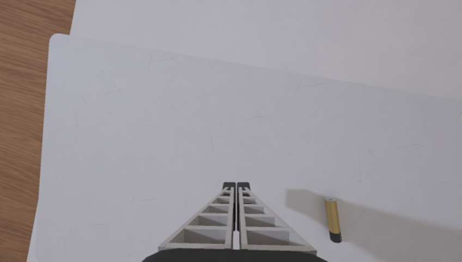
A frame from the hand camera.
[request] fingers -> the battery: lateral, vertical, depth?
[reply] 9.6 centimeters to the right, then 4.0 centimeters down, then 2.7 centimeters forward
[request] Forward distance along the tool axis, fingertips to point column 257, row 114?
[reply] 4.2 centimeters
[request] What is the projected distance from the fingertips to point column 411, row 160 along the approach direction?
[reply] 3.6 centimeters
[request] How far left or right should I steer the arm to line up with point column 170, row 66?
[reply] 6.9 centimeters to the left
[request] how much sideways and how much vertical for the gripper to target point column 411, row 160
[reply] 17.3 centimeters to the right, then 1.9 centimeters up
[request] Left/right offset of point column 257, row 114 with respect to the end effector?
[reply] 2.1 centimeters to the right
